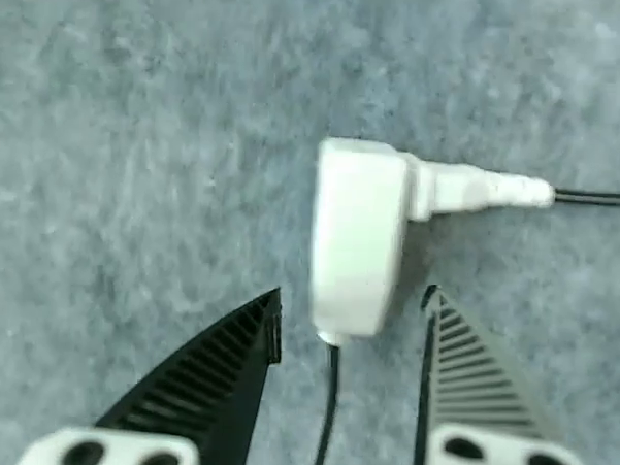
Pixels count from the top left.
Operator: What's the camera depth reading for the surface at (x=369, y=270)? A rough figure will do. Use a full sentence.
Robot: Seen from the camera, the surface at (x=369, y=270) lies at a depth of 12 centimeters.
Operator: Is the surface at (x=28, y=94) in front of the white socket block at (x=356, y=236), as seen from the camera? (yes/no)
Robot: No
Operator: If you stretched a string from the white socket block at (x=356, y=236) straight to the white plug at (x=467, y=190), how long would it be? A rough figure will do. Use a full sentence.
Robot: The Euclidean distance from the white socket block at (x=356, y=236) to the white plug at (x=467, y=190) measures 3 centimeters.
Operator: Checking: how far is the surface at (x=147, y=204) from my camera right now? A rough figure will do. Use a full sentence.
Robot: The distance from the camera to the surface at (x=147, y=204) is 15 centimeters.
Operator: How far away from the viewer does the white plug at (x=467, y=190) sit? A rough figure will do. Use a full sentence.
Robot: The white plug at (x=467, y=190) appears at a camera distance of 12 centimeters.
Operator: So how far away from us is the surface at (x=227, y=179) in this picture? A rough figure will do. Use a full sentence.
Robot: From the viewpoint of this photo, the surface at (x=227, y=179) is 14 centimeters away.
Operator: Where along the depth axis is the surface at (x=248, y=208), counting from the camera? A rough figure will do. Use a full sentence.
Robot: The surface at (x=248, y=208) has a depth from the camera of 14 centimeters.
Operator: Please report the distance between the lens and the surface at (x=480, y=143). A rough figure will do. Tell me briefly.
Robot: The surface at (x=480, y=143) is at a depth of 13 centimeters.
